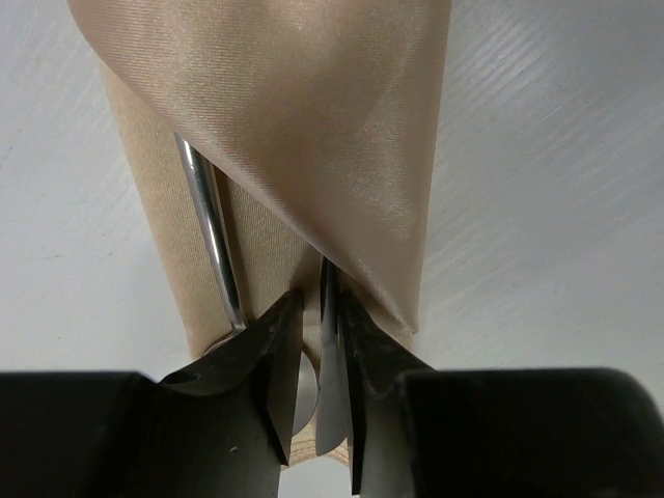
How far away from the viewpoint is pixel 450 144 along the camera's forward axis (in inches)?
4.72

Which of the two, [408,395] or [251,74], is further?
[251,74]

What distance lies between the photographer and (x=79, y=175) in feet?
0.42

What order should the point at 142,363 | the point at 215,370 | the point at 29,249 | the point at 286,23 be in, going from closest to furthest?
the point at 215,370 → the point at 286,23 → the point at 29,249 → the point at 142,363

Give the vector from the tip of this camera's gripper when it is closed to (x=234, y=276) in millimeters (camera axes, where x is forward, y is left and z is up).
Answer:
(-3, 30, 8)

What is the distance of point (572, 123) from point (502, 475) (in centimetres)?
11.5

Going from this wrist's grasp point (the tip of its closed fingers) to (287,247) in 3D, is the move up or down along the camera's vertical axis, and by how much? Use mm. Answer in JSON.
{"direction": "up", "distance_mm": 19}

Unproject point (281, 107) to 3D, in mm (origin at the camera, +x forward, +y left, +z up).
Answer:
(108, 14, 40)

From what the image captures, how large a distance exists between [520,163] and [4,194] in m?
0.17

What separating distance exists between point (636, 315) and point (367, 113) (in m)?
0.13

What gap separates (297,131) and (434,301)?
82mm

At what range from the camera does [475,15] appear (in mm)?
101

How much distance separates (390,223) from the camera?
130 millimetres

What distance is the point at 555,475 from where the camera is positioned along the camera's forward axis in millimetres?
30

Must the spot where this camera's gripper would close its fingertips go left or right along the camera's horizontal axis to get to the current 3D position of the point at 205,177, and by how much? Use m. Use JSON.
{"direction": "left", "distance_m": 0.034}

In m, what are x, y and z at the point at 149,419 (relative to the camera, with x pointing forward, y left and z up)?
(0.031, 0.014, -0.013)

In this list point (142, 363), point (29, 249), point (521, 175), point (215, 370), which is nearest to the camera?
point (215, 370)

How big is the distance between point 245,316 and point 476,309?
8.9cm

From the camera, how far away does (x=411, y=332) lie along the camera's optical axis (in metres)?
0.16

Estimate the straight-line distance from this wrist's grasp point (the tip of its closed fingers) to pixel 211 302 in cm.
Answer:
4.1

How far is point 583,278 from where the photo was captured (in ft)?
0.48

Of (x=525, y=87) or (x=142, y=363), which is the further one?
(x=142, y=363)

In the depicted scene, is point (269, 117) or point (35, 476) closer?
point (35, 476)

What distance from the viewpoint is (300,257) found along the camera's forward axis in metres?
0.14

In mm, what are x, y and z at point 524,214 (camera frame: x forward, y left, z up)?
(132, -62, 13)

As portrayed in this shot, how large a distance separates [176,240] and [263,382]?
8.6cm

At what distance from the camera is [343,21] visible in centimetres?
9.8
